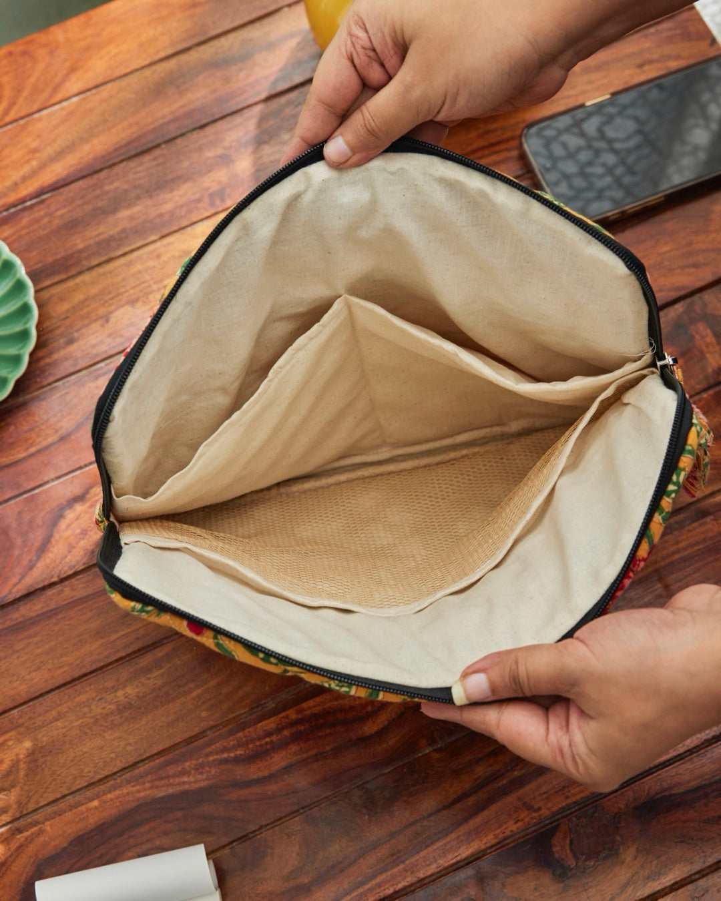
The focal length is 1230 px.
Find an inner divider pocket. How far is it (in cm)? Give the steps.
Location: (362, 407)
Edge pixels: (113, 501), (635, 360)
Span in the image = √((635 - 113)² + (501 - 360)²) = 541 px
Actual span ≈ 24.0 cm
Depth = focal length × actual span / span in the image = 1230 × 24.0 / 541 = 54.6 cm
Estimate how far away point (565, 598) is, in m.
0.463
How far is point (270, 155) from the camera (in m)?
0.608
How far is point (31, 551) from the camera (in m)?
0.560
